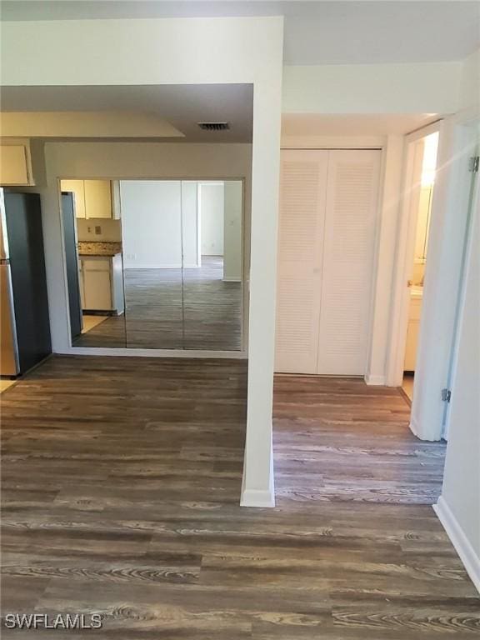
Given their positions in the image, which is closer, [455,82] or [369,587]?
[369,587]

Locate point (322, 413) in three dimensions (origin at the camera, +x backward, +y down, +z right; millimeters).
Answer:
(-3768, 779, 689)

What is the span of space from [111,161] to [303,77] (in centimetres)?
272

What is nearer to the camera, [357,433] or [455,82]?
[455,82]

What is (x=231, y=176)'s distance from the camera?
4820 mm

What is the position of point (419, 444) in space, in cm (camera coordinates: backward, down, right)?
(-331, 91, 131)

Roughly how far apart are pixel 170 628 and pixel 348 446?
1.81 metres

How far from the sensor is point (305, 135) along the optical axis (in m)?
3.96

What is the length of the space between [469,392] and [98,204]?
431 cm

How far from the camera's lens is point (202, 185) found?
4.93 metres

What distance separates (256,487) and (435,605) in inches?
40.3

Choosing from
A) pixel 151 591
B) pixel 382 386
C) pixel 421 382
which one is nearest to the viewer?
pixel 151 591

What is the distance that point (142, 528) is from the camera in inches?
95.0

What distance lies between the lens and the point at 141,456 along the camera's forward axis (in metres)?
3.12

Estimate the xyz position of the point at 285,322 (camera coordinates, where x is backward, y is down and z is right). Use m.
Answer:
(-4.46, 0.02, 0.45)

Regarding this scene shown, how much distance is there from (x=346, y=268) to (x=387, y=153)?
107 cm

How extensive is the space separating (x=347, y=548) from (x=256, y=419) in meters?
0.78

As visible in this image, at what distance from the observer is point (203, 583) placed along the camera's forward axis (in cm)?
206

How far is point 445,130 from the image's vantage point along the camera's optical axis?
3.02 meters

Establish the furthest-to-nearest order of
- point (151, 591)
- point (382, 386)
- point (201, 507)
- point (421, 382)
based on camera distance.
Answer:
1. point (382, 386)
2. point (421, 382)
3. point (201, 507)
4. point (151, 591)

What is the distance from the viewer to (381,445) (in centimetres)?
328

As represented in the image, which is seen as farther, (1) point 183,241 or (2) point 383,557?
(1) point 183,241

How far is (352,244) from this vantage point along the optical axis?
14.0 ft
